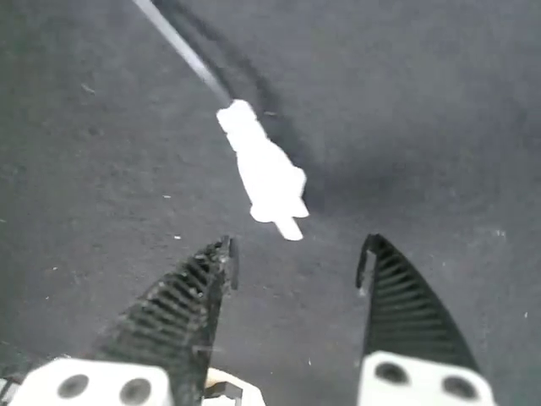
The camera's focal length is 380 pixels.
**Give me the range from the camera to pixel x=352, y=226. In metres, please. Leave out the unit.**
0.155

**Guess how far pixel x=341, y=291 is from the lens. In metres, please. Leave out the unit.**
0.177

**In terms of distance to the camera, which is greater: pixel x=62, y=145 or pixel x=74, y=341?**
pixel x=74, y=341

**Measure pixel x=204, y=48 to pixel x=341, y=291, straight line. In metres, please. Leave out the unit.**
0.119

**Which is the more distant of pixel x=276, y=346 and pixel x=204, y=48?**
pixel x=276, y=346

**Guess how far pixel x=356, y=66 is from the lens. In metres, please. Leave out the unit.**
0.121

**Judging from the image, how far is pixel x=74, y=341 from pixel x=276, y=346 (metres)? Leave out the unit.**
0.113

